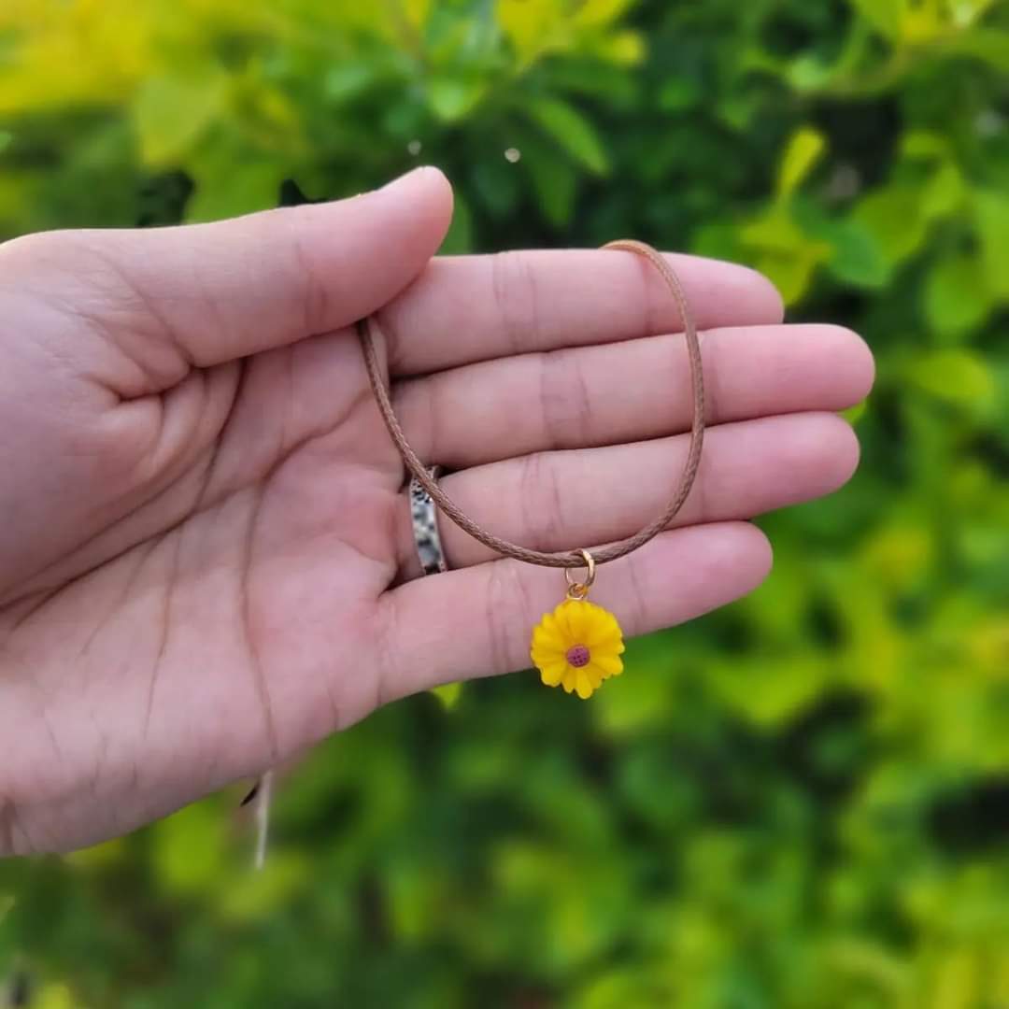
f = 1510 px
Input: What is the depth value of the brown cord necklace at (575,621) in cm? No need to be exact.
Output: 24 cm
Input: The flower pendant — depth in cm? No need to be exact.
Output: 24 cm
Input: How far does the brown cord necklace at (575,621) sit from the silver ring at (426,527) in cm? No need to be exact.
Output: 3 cm
